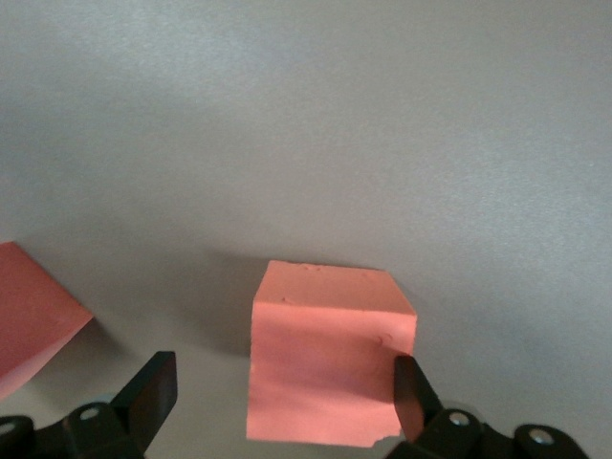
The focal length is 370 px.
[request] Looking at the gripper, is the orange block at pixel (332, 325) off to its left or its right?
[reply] right
